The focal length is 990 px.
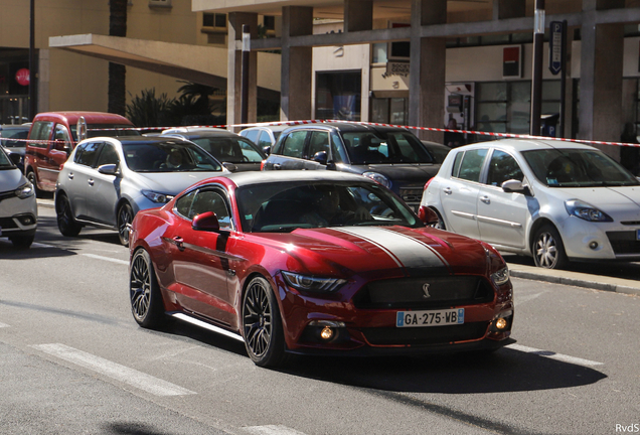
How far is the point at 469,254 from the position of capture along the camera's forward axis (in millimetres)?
6750

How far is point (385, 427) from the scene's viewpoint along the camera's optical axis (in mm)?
5344

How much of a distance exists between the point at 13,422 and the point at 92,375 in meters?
1.17

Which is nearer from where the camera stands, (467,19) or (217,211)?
(217,211)

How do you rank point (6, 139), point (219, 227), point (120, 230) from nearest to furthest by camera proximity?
point (219, 227)
point (120, 230)
point (6, 139)

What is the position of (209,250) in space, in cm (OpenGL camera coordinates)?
(-84, -25, -748)

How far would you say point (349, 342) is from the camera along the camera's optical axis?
6.39 m

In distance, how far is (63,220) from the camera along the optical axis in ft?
53.3

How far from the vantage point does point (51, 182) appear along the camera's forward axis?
2205cm

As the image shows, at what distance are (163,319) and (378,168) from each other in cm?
760

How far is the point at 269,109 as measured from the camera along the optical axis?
148 ft

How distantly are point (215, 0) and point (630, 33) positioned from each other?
13.6 metres

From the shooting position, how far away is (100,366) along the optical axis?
271 inches

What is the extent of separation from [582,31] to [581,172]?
35.6 feet

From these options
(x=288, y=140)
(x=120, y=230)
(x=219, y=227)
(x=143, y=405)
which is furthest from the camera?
(x=288, y=140)

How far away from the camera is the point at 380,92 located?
3581 centimetres

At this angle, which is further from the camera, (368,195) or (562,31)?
(562,31)

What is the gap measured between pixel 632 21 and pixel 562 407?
17.2m

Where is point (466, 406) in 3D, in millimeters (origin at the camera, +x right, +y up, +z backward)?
(863, -1112, -5809)

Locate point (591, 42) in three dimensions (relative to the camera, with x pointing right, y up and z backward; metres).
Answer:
(6.07, 3.91, -22.06)

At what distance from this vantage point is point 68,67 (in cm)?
5284

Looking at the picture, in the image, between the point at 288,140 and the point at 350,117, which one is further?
the point at 350,117

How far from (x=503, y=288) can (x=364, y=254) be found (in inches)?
41.3
